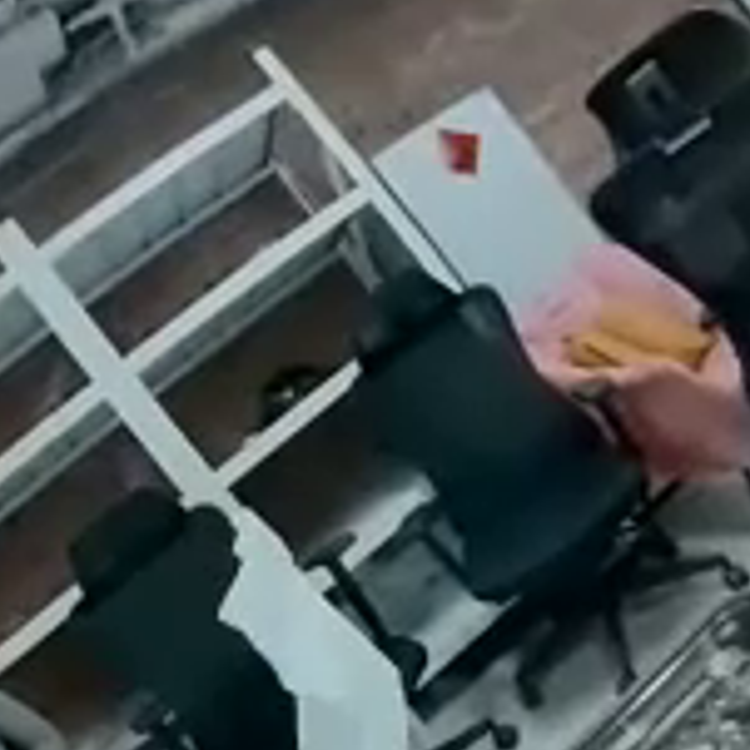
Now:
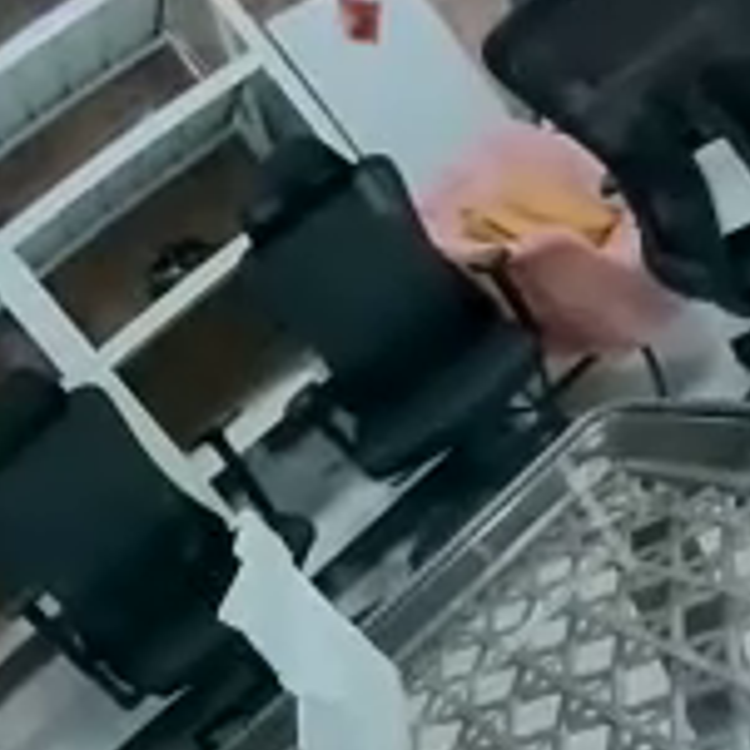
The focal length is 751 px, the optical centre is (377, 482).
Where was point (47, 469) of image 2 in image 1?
[166, 584]
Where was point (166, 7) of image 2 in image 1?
[275, 140]
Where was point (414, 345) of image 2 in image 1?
[521, 468]
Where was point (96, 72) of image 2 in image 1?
[210, 200]
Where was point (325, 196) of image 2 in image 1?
[431, 325]
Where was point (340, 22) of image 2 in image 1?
[442, 156]
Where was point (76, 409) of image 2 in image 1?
[195, 528]
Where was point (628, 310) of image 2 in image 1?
[728, 436]
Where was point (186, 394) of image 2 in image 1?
[297, 510]
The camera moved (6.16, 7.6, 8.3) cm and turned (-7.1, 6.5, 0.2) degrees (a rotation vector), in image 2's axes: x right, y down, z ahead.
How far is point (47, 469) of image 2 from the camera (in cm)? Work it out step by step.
Same point in image 1: (166, 584)
Lens distortion: too large to triangulate
Depth by eye ≈ 187.8 cm
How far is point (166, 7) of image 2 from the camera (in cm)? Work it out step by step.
Same point in image 1: (275, 140)
Lens distortion: too large to triangulate
Depth by eye ≈ 233.0 cm
